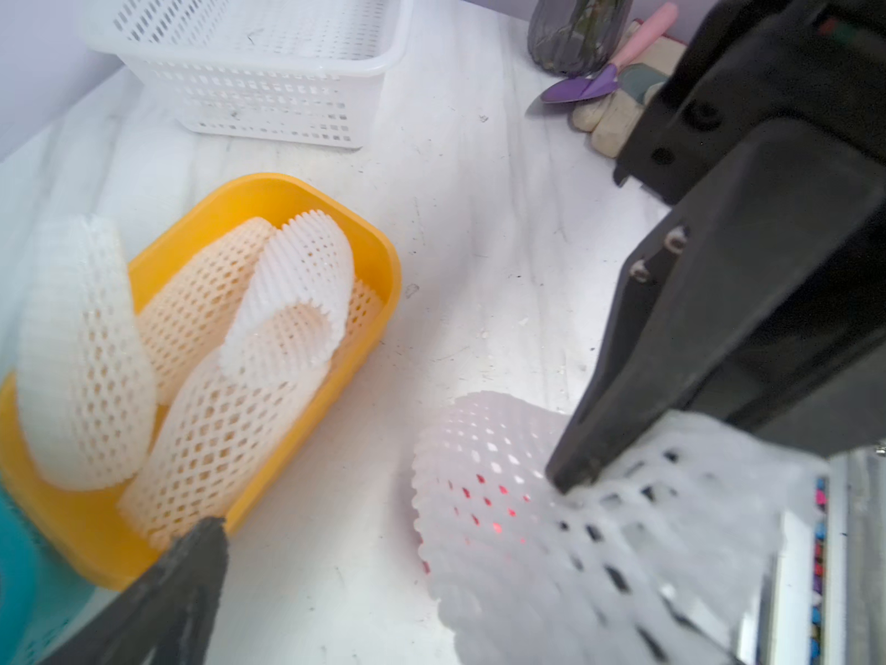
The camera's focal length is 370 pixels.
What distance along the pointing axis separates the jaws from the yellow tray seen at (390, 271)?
The yellow tray seen at (390, 271): 18.6 centimeters.
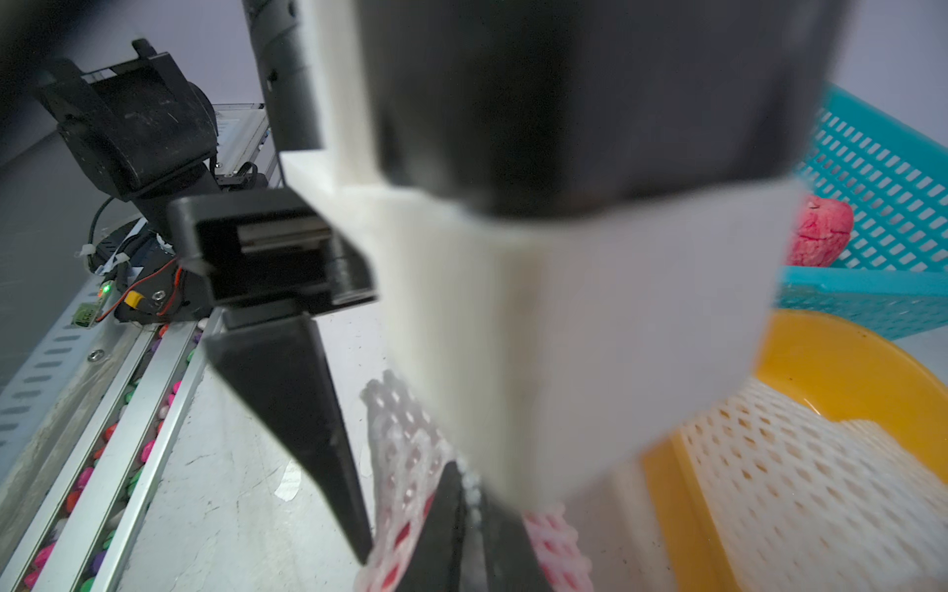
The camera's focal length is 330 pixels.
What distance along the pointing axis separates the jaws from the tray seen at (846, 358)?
The tray seen at (846, 358): 11.0 centimeters.
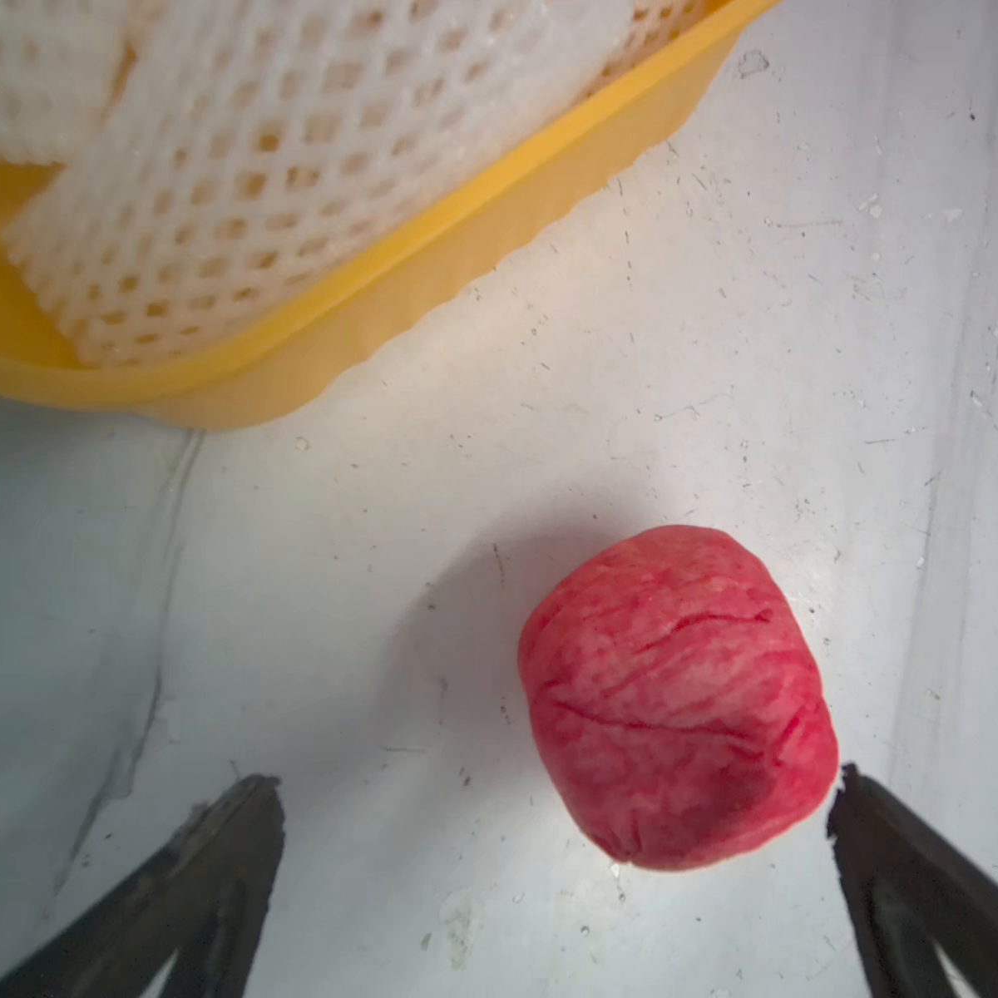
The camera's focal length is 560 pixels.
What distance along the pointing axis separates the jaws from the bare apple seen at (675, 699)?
The bare apple seen at (675, 699): 1.9 centimeters.
